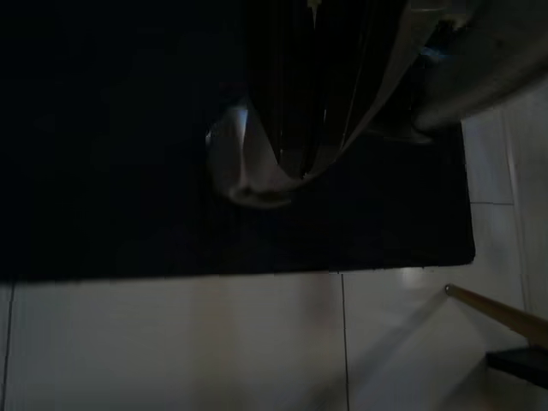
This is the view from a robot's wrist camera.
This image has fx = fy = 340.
Judging by depth only, is the surface at (113, 276) nearer to the viewer than the surface at (335, 376)? (Y/N)
=> Y
Depth estimate for the surface at (527, 259), please. I need it in centimeters. Just the number.
=> 86.8
What depth does the camera see the surface at (187, 312) at? I need it in centimeters. Just the number.
=> 57.1
From this vantage point, how far off is the surface at (537, 183)? I need it in centimeters. Just the number.
=> 91.7
Estimate the camera's range to the surface at (513, 228). I need it in centimeters. Just the number.
=> 86.8
How far is the surface at (527, 321) from me, looking through this camera? I need it in centimeters. Just the number.
=> 55.6
Please determine how far apart the surface at (513, 228) and the surface at (113, 276) are. I need it in centimeters. Just the number.
=> 93.6
